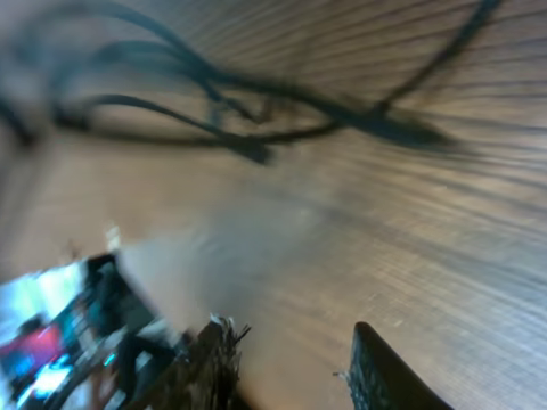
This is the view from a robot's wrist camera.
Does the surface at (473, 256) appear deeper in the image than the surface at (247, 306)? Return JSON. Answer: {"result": false}
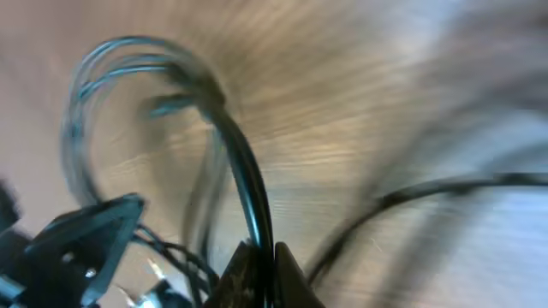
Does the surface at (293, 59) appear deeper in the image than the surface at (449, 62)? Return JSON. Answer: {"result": true}
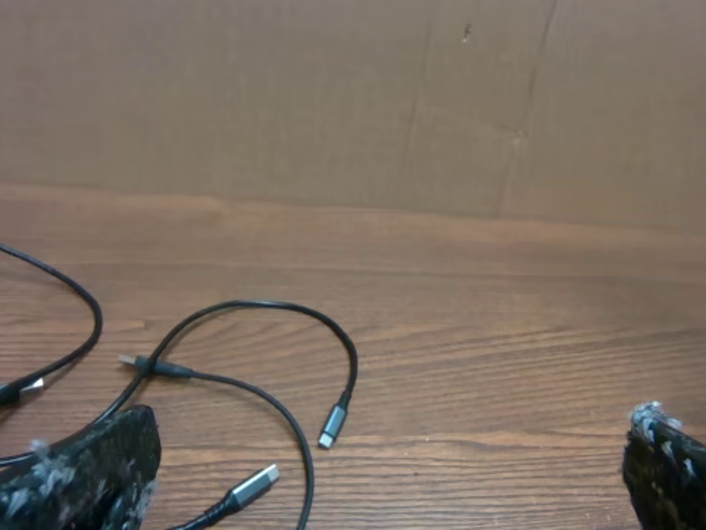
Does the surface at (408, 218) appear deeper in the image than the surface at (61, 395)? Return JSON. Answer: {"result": true}
